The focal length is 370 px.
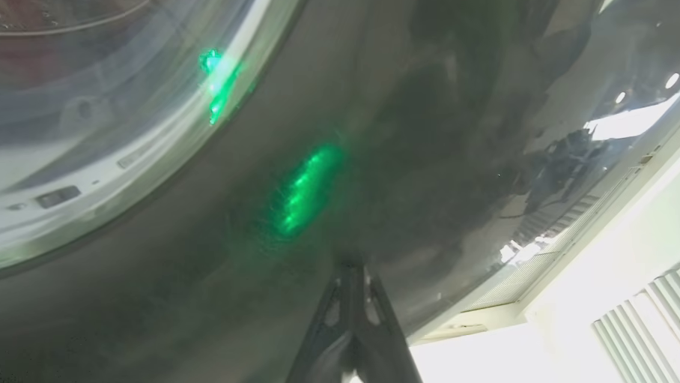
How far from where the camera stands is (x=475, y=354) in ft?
7.661

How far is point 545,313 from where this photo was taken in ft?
7.898

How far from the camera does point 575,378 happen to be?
2.158 m

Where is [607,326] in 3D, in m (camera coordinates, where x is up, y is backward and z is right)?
(-0.794, -1.994, 1.577)

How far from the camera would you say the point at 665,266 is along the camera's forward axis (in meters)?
1.675

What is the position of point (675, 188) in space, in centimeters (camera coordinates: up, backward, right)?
(1.9, -162.1, 160.9)

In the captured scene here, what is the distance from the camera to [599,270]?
201.7 centimetres

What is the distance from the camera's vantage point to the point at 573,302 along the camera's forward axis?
2.198m

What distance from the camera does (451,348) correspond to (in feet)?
7.770

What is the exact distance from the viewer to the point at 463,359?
2312 mm

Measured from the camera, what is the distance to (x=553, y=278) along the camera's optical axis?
234.0 cm
